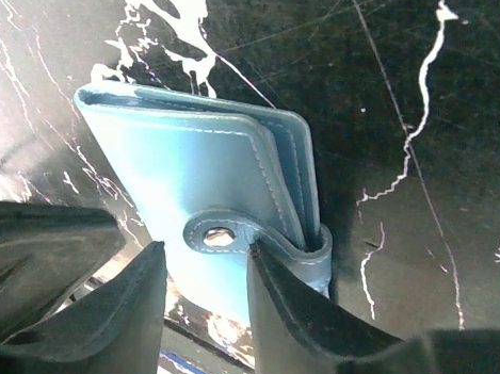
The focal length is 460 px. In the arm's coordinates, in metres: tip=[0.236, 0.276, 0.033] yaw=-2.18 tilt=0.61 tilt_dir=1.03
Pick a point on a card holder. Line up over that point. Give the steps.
Card holder: at (209, 157)
Going straight down, the gripper lands at: (208, 244)
Offset right in the image ≈ -0.004 m
Offset up in the image ≈ 0.034 m
Image right, in the arm's axes = (cos(yaw), sin(yaw)) = (cos(-2.18), sin(-2.18)) = (-0.572, -0.820)
Image up, in the arm's axes = (-sin(yaw), cos(yaw)) = (0.820, -0.572)
Move = offset right × image right + offset up × image up = -0.004 × (-0.572, -0.820) + 0.034 × (0.820, -0.572) = (0.030, -0.016) m
Target = tip + move = (0.236, 0.276) + (0.030, -0.016) = (0.266, 0.260) m
Length of the move = √(0.030² + (-0.016)²) = 0.034 m
Lined up to begin with (within 0.02 m)? 0.034 ≥ 0.02, so no
